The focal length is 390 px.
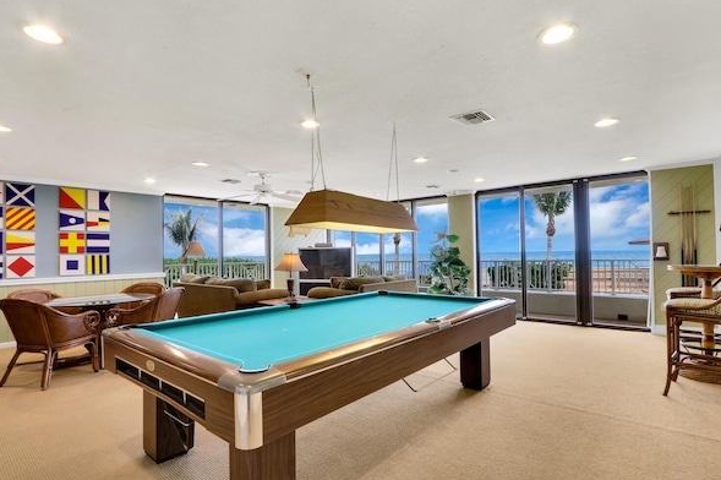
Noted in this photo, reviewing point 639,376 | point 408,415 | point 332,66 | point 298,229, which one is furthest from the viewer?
point 298,229

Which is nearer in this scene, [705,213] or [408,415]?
[408,415]

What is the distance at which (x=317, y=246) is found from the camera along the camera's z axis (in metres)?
8.80

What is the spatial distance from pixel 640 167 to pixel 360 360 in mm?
5665

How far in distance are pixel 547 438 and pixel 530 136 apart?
2.78 m

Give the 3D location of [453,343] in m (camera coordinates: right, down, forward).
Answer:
(0.59, 0.65, 2.47)

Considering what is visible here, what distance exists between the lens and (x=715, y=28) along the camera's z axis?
1.96 m

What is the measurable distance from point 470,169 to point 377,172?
1314 mm

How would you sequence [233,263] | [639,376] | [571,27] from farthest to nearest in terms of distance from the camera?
1. [233,263]
2. [639,376]
3. [571,27]

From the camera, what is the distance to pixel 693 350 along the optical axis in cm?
435

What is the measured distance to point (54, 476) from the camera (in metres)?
2.19

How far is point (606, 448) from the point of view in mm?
2363

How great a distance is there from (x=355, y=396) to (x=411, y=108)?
88.9 inches

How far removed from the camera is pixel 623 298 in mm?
6430

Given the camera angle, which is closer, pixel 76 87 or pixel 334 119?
pixel 76 87

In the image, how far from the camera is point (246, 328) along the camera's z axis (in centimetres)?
244

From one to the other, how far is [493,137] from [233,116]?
2.52 meters

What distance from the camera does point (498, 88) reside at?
275 centimetres

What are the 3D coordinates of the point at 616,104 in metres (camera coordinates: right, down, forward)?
(2.03, -1.07, 3.04)

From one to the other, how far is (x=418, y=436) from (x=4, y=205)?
6.35 metres

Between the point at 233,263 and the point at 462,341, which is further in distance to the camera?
the point at 233,263

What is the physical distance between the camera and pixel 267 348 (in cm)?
193

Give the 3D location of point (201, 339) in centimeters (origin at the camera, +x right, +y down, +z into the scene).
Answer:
(-86, 54, 214)
